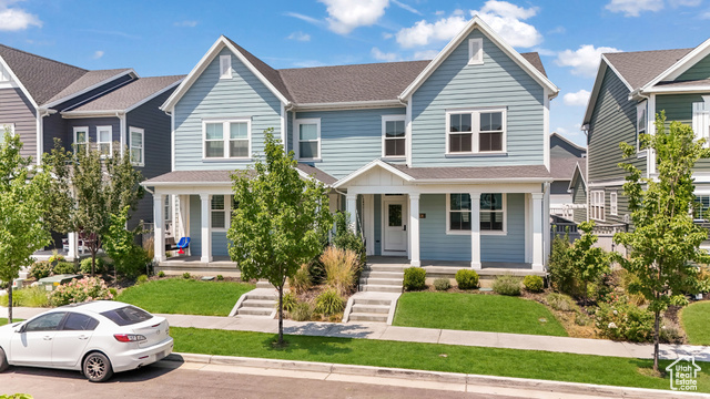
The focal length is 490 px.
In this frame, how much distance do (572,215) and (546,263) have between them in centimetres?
1486

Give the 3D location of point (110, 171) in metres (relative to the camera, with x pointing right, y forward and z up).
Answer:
(-9.73, 19.56, 1.13)

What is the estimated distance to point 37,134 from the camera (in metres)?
23.3

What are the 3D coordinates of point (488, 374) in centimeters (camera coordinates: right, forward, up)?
(268, 986, -350)

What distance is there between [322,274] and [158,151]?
1445 cm

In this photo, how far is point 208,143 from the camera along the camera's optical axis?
819 inches

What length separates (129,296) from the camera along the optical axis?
55.5ft

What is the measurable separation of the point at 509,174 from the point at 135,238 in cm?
1744

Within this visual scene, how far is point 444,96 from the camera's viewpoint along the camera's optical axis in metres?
18.7

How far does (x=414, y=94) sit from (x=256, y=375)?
1238 cm

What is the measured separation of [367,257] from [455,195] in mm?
4227

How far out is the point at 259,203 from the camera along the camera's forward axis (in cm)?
1157

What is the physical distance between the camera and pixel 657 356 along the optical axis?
9.95 meters

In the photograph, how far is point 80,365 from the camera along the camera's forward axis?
10125 mm

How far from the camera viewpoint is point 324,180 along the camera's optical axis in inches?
765

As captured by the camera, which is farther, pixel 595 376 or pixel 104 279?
pixel 104 279

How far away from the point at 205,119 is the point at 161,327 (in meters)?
12.0

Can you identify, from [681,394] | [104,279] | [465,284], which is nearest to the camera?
[681,394]

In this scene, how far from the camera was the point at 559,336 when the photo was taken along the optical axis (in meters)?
12.6

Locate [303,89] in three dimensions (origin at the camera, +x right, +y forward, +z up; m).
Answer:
(-2.28, 21.69, 4.87)

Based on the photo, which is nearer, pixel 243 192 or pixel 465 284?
pixel 243 192

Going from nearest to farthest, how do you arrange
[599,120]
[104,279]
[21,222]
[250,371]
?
[250,371] → [21,222] → [104,279] → [599,120]

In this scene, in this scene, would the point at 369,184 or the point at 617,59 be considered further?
the point at 617,59
